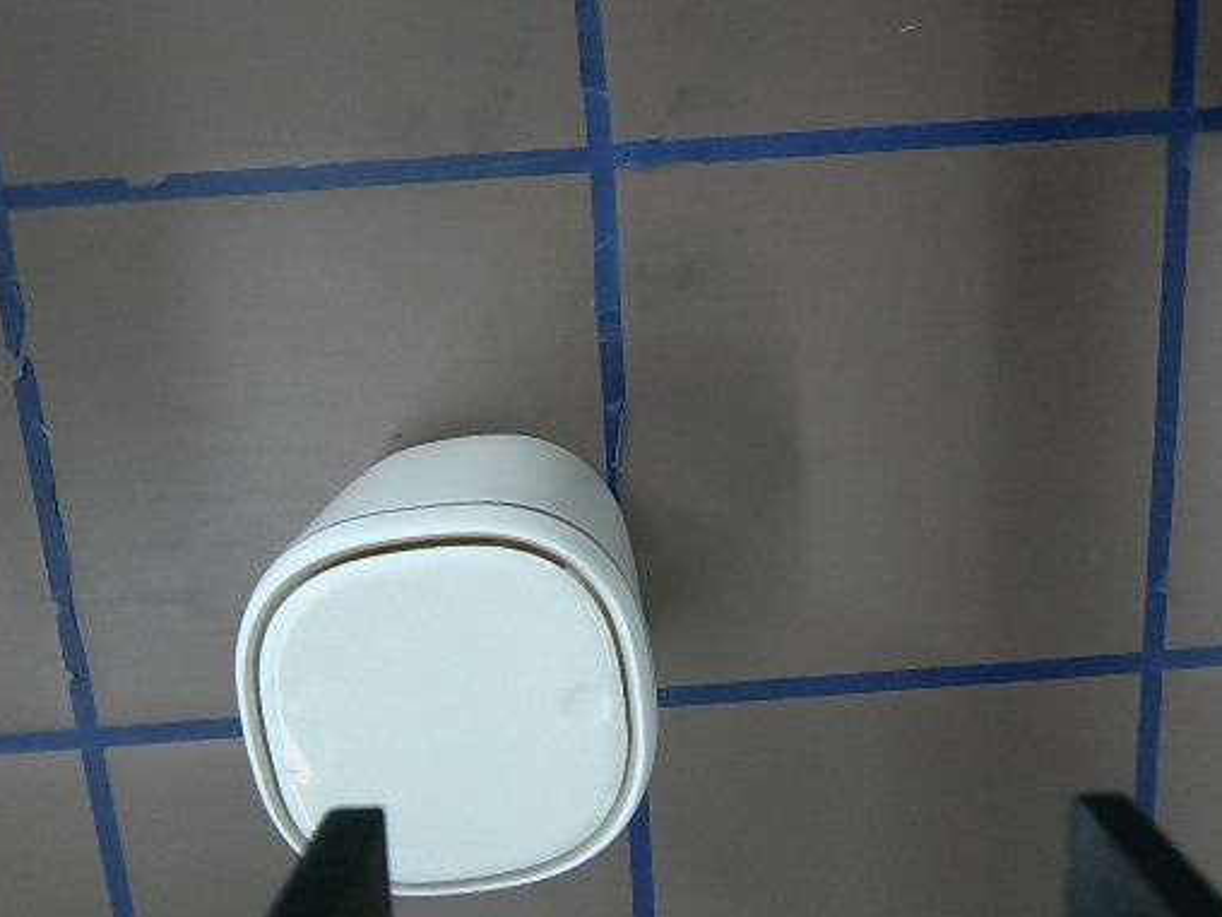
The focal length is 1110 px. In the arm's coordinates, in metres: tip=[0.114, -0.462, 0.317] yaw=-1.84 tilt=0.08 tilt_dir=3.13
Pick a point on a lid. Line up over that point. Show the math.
Lid: at (436, 679)
Where the gripper would land: (653, 433)
Offset right in the picture ≈ -0.071 m
Offset up in the picture ≈ -0.050 m
Picture right, in the arm's axes = (cos(yaw), sin(yaw)) = (cos(-1.84), sin(-1.84)) = (-0.266, -0.964)
Picture up, in the arm's axes = (-sin(yaw), cos(yaw)) = (0.964, -0.266)
Move = offset right × picture right + offset up × picture up = -0.071 × (-0.266, -0.964) + (-0.050) × (0.964, -0.266) = (-0.029, 0.082) m
Goal = tip + move = (0.114, -0.462) + (-0.029, 0.082) = (0.085, -0.380) m
Distance to move = √((-0.029)² + 0.082²) = 0.087 m
Lined up already (within 0.02 m)? 0.087 ≥ 0.02, so no
